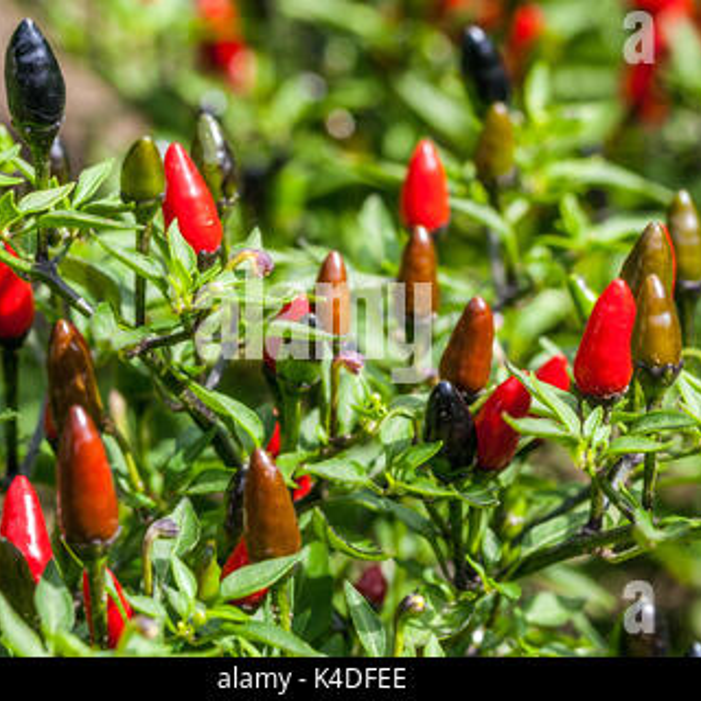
Question: How wide must the gripper open to fit around the ripening chili pepper seen at x=84, y=485?
Answer: Looks like 9 mm.

Question: real length of the plant stem seen at x=12, y=406?
Answer: close to 28 mm

Question: How far away from the viewer does the ripening chili pepper seen at x=84, y=485 sit?
Answer: Roughly 296 mm.

Question: Tell me how far into the scene the plant stem seen at x=12, y=406 sits, measured from the camera.
Answer: Close to 375 mm.

Question: How long is the ripening chili pepper seen at x=84, y=485 in actual size?
Answer: 24 mm end to end.

